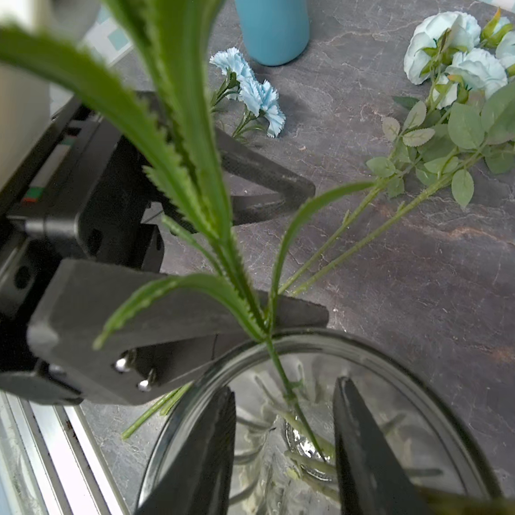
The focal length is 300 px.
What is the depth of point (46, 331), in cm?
6.9
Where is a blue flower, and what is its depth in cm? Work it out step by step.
Location: (258, 94)
Edges: (253, 114), (278, 94)
Apparent size = √((278 − 253)² + (114 − 94)²) = 32 px
Actual size ≈ 3.8 cm
Distance from the camera = focal length × actual size ÷ apparent size = 300 × 3.8 ÷ 32 = 35.6 cm
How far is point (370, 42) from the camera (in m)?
0.437
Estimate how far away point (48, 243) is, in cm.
8.8
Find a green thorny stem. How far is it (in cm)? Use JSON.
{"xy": [444, 180], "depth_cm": 29.8}
